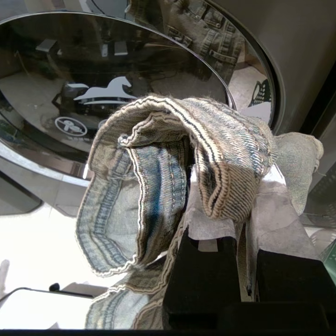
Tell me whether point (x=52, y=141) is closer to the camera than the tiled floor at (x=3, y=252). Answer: yep
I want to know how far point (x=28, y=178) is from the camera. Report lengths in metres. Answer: I'd say 0.764 metres.
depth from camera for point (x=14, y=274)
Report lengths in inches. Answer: About 39.9 inches from the camera.
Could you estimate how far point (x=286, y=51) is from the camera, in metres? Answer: About 0.357 metres.
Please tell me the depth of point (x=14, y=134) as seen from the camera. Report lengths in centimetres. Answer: Maybe 57.8 centimetres.
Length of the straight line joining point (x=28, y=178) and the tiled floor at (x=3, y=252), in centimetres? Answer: It's about 42.4 centimetres.
